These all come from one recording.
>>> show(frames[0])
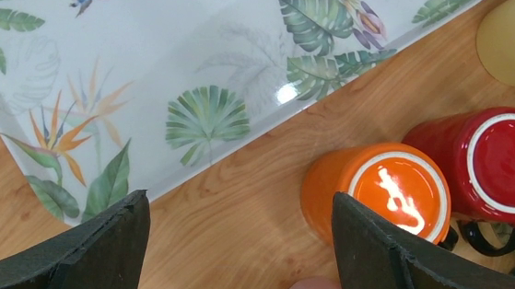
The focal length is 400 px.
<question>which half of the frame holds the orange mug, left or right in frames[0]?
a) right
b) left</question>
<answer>a)</answer>
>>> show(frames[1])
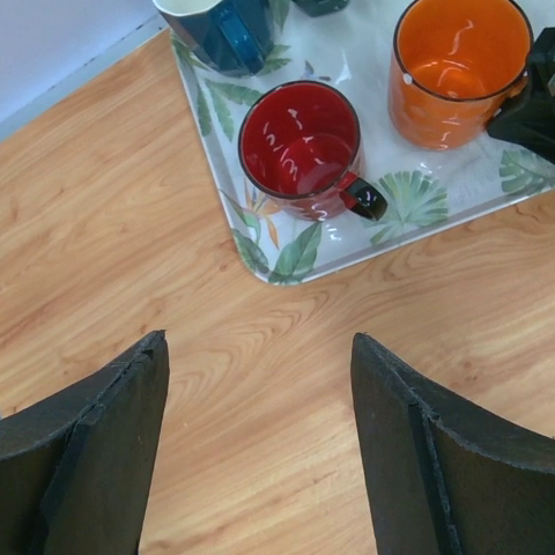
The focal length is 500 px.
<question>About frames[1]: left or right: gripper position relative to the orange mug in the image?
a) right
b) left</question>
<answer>b)</answer>
